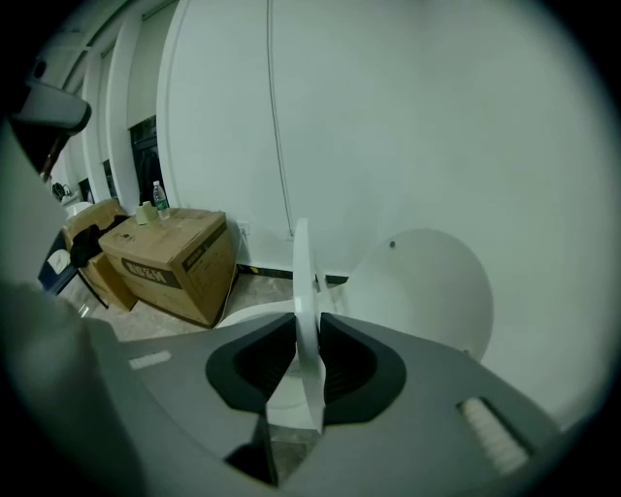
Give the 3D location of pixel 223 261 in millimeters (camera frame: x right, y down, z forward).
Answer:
(-536, 101, 819)

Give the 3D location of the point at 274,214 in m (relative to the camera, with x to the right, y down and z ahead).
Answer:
(-0.227, -0.190, 0.872)

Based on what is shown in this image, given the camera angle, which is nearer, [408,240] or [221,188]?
[408,240]

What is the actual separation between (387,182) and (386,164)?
10.1 cm

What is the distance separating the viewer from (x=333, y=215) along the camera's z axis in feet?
2.79

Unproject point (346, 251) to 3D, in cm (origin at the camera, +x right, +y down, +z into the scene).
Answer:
(24.6, 4.7, 99.6)

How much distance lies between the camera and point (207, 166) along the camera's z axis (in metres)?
0.72

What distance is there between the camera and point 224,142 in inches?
25.21

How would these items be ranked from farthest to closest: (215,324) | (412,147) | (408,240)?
(215,324) → (412,147) → (408,240)

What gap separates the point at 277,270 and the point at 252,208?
1.635ft

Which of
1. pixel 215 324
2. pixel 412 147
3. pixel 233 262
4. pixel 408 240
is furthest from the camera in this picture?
pixel 233 262

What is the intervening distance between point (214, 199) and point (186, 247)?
0.47 m

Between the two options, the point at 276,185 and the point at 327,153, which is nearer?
the point at 327,153

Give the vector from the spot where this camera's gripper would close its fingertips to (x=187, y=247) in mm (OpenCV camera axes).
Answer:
(-502, -45, 396)

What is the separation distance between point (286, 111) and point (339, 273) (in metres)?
1.08

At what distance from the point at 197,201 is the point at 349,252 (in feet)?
3.68

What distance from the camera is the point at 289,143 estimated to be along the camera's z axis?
647 millimetres

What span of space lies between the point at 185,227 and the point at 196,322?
0.58 m

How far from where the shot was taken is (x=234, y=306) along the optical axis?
88.8 cm

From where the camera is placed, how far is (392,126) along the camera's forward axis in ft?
1.83

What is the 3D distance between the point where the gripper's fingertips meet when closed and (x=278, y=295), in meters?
0.99

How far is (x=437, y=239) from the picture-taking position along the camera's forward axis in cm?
20.4

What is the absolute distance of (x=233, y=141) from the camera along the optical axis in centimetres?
64.0

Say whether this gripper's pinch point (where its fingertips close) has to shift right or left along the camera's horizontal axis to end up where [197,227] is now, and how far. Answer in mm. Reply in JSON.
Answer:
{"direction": "left", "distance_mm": 551}

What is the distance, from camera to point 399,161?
65.0 centimetres

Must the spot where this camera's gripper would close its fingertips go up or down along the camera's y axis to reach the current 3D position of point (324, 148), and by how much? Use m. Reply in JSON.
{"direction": "up", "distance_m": 0.536}

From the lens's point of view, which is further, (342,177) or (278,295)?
(278,295)
